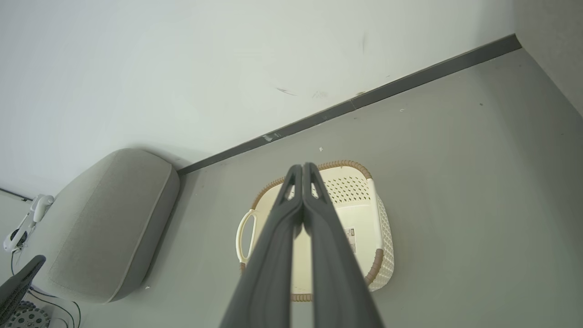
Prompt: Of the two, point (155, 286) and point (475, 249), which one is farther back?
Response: point (155, 286)

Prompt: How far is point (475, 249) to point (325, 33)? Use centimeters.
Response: approx. 50 cm

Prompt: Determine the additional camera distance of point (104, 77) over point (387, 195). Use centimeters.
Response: approx. 18 cm

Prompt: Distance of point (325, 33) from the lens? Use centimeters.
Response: approx. 49 cm

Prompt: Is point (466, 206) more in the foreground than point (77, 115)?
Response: yes

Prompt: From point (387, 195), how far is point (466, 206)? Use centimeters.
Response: approx. 14 cm

